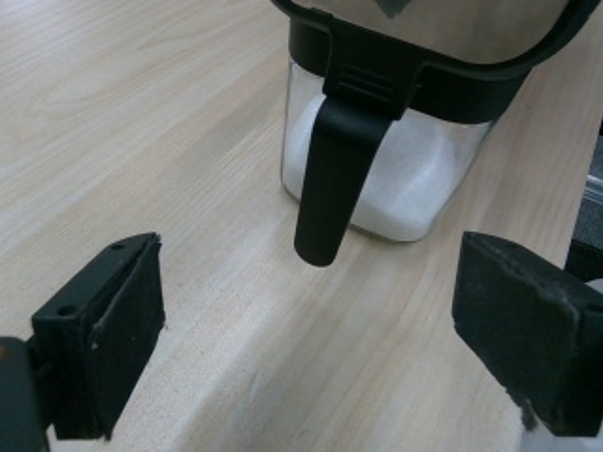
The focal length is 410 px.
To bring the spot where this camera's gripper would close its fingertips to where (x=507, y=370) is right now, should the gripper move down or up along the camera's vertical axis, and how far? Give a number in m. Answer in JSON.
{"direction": "down", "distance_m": 0.020}

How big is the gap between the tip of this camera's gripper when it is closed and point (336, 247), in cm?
2.7

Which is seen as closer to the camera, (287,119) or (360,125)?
(360,125)

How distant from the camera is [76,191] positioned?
0.179 meters

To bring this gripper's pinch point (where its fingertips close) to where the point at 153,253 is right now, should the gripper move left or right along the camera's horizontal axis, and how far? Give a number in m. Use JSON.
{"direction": "left", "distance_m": 0.036}

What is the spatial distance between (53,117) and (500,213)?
0.230 metres

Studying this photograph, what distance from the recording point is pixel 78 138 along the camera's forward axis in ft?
0.655

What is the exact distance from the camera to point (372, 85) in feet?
0.361

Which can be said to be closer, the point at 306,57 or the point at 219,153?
the point at 306,57

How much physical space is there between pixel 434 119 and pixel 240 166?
0.099 m

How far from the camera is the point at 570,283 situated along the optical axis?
0.074 m

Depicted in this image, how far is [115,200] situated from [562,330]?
0.557ft

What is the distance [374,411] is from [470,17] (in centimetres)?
11.8

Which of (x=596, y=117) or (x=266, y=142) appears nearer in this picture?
(x=266, y=142)

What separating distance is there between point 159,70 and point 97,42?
53 mm

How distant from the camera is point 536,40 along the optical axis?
89mm

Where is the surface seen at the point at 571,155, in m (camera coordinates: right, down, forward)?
(0.146, -0.038, 0.229)

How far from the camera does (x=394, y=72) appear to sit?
10.7 centimetres

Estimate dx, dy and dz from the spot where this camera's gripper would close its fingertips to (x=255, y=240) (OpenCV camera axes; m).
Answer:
(-0.023, -0.002, 0.060)

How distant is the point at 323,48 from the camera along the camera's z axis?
0.397 ft

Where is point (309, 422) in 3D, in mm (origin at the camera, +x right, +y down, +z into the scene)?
(3, 64, 133)

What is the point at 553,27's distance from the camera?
3.37 inches

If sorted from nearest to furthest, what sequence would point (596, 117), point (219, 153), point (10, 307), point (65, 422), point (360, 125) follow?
1. point (65, 422)
2. point (360, 125)
3. point (10, 307)
4. point (219, 153)
5. point (596, 117)

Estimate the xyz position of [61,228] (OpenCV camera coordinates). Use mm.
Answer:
(-102, 1, 167)

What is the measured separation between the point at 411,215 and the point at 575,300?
0.328 feet

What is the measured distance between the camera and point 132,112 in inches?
8.51

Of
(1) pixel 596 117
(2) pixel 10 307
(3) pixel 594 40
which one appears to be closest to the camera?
(2) pixel 10 307
